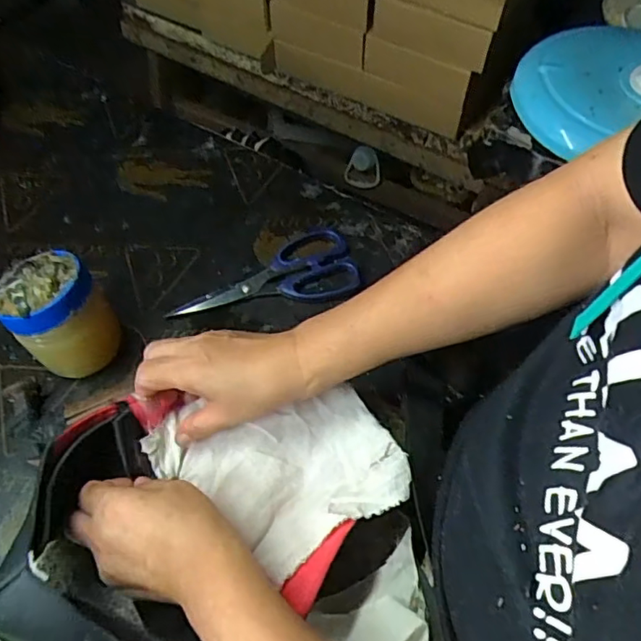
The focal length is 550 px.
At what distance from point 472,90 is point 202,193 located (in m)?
0.55

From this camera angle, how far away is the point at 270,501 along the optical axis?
0.40m

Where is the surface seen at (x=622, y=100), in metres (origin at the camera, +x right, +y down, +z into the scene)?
(0.409, -0.297, 0.746)

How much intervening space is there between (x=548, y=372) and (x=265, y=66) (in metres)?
1.10

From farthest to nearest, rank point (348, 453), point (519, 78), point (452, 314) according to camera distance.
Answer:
1. point (519, 78)
2. point (348, 453)
3. point (452, 314)

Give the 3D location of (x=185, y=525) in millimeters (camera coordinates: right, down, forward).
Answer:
(-82, 125, 330)

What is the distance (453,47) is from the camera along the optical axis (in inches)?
34.45

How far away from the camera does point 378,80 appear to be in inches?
41.55

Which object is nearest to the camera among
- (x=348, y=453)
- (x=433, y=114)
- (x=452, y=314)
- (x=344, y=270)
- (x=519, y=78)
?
(x=452, y=314)

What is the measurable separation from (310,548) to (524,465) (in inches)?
6.28

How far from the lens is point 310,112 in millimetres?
1214

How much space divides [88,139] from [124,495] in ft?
1.64

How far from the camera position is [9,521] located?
0.44m

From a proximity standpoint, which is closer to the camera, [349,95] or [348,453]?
[348,453]

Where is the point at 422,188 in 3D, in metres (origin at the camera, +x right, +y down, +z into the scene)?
(0.243, -0.313, 1.303)

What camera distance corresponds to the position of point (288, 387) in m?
0.37

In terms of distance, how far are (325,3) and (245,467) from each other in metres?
0.92

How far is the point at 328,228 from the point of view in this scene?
57.9cm

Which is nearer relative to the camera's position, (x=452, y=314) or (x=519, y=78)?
(x=452, y=314)

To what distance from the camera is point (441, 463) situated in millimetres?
376

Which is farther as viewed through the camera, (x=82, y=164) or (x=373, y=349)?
(x=82, y=164)

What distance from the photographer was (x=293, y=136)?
175.6cm

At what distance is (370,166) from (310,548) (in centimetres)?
108.5
